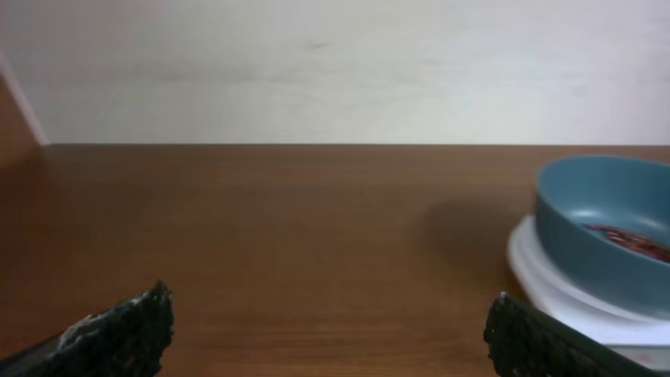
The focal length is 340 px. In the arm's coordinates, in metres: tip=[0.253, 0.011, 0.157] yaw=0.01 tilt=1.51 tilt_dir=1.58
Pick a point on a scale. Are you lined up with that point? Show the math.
Scale: pixel (633, 333)
Going straight down, the gripper lands: below the picture
Offset right in the picture ≈ 0.221 m
Offset up in the picture ≈ 0.100 m
Picture right, in the arm's axes = (cos(yaw), sin(yaw)) = (cos(0.01), sin(0.01)) = (1.000, 0.010)
Picture up, in the arm's axes = (-sin(yaw), cos(yaw)) = (-0.010, 1.000)
Move = offset right · picture right + offset up · picture up = 0.221 · (1.000, 0.010) + 0.100 · (-0.010, 1.000) = (0.220, 0.102) m
New position = tip + move = (0.253, 0.011) + (0.220, 0.102) = (0.473, 0.113) m
Distance to move = √(0.220² + 0.102²) = 0.242 m
Lined up (within 0.02 m)? 0.242 ≥ 0.02, so no
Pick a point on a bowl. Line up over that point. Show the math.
Bowl: pixel (601, 190)
Going straight down, the gripper lands: below the picture
Offset right in the picture ≈ 0.264 m
Offset up in the picture ≈ 0.226 m
Picture right, in the arm's axes = (cos(yaw), sin(yaw)) = (cos(0.01), sin(0.01)) = (1.000, 0.010)
Picture up, in the arm's axes = (-sin(yaw), cos(yaw)) = (-0.010, 1.000)
Move = offset right · picture right + offset up · picture up = 0.264 · (1.000, 0.010) + 0.226 · (-0.010, 1.000) = (0.262, 0.229) m
New position = tip + move = (0.253, 0.011) + (0.262, 0.229) = (0.515, 0.240) m
Distance to move = √(0.262² + 0.229²) = 0.348 m
Already lined up (within 0.02 m)? 0.348 ≥ 0.02, so no
